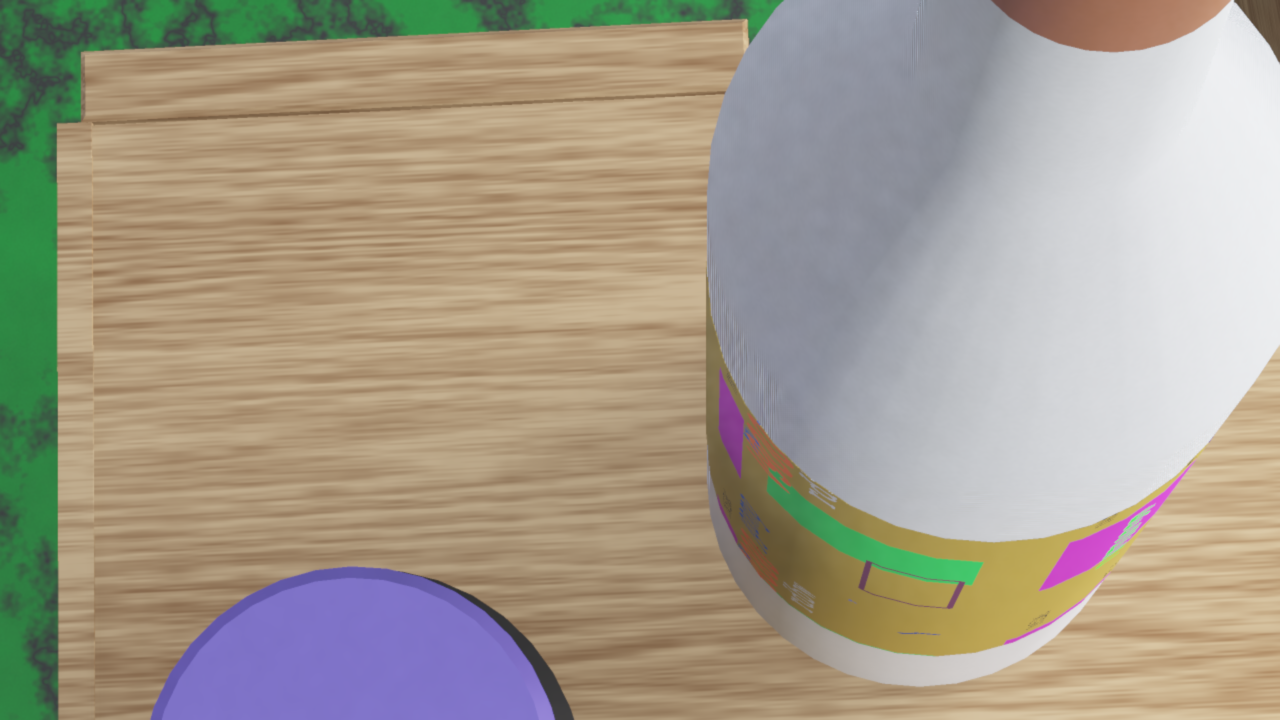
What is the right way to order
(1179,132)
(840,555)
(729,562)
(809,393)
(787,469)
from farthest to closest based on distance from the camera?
(729,562) > (840,555) > (787,469) > (809,393) > (1179,132)

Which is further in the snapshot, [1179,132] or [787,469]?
[787,469]

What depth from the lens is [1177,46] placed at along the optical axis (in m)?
0.30

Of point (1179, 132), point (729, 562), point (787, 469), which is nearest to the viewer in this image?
point (1179, 132)

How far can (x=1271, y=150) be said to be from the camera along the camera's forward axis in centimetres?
37.3

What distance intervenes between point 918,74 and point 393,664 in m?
0.15

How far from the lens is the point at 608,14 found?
1154mm

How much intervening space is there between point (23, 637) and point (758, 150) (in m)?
0.77

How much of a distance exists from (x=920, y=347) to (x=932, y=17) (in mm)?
55

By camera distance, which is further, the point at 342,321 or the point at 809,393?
the point at 342,321

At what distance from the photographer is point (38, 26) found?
115.7 cm

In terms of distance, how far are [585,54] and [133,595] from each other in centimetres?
13.1

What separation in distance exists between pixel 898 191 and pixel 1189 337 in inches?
1.69

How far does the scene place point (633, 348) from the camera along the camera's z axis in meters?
0.58

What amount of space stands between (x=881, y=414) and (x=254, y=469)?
0.22 meters

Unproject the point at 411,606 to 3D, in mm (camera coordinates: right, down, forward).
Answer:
(-33, 35, 453)

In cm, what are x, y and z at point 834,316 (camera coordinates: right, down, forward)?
(2.3, -0.5, 37.4)

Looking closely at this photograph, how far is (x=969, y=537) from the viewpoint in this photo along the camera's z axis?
1.375ft

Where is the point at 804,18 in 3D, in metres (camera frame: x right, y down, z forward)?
(0.020, -0.042, 0.385)

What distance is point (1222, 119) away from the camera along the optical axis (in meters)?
0.35

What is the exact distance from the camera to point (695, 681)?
1.864ft

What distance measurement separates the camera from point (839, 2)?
1.234 feet
